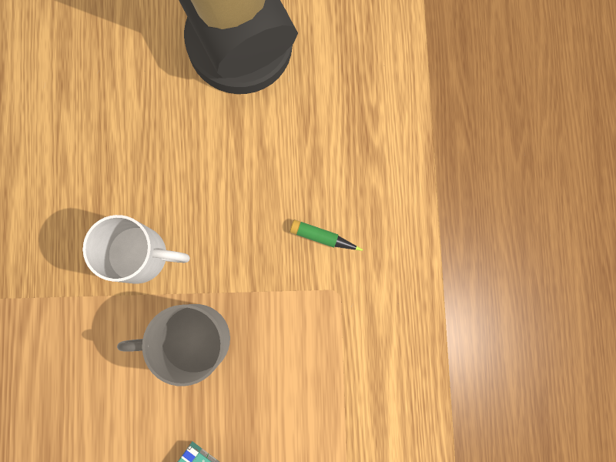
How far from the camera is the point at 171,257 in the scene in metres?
0.695

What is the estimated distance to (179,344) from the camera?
30.03 inches

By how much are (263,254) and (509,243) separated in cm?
101.0

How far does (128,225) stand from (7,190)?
0.555 ft

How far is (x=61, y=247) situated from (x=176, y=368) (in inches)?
8.21

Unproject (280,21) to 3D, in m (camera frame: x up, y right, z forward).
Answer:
(0.229, -0.030, 0.677)

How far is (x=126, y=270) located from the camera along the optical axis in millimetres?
770

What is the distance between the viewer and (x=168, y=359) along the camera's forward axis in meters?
0.758

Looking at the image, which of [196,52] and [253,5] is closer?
[253,5]

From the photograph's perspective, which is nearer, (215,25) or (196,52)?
(215,25)

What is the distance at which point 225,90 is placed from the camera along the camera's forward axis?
79.4 centimetres

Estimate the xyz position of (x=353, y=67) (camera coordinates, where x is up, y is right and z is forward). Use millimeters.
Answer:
(216, 59, 818)

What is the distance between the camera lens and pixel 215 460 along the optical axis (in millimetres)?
744

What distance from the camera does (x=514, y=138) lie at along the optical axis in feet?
5.392

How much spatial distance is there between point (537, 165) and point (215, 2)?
1249 mm

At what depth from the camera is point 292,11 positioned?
0.822m

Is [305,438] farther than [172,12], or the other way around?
[172,12]
